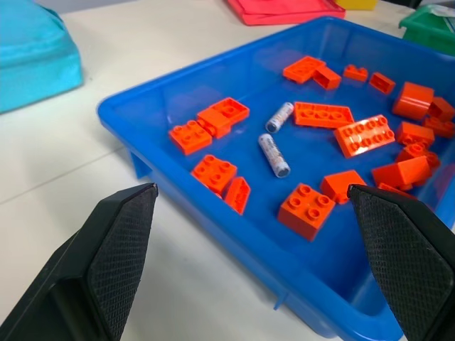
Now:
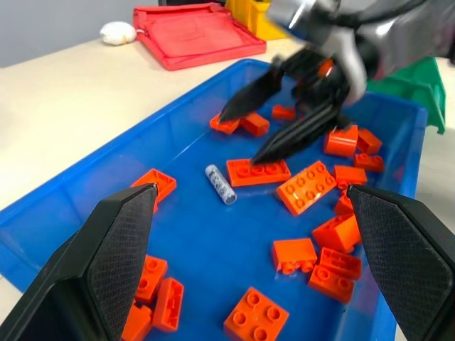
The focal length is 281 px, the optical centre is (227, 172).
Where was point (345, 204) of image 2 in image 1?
[409, 153]
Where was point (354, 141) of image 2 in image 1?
[427, 104]
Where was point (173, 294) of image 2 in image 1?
[241, 192]
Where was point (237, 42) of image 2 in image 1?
[316, 7]
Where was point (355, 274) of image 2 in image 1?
hidden
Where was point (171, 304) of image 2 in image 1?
[238, 199]
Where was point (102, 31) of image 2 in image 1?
out of view
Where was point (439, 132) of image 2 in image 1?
out of view
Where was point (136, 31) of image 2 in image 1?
out of view
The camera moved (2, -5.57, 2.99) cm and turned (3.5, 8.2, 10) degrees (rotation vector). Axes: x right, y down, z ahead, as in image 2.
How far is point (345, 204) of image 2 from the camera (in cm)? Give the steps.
Same point in image 1: (409, 153)
Lens distortion: small
Without the rotation = (409, 153) rotated by (-3.5, -8.2, -10) degrees = (352, 145)
Parallax in y = 145 - 204 = -59 px
Pixels from centre = 145 - 172 = -27 px
Depth = (focal length × move down - pixels from centre × move ahead) / parallax = (281 × (-5.57) - (-27) × 2.99) / (-59) = (-1565.17 - (-80.73)) / (-59) = -1484.44 / (-59) = 25.2 cm
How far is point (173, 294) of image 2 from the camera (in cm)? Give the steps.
Same point in image 1: (241, 192)
Lens distortion: small
Without the rotation = (241, 192) rotated by (-3.5, -8.2, -10) degrees = (206, 210)
Parallax in y = 210 - 294 = -84 px
Pixels from centre = 210 - 172 = 38 px
Depth = (focal length × move down - pixels from centre × move ahead) / parallax = (281 × (-5.57) - 38 × 2.99) / (-84) = (-1565.17 - 113.62) / (-84) = -1678.79 / (-84) = 20.0 cm
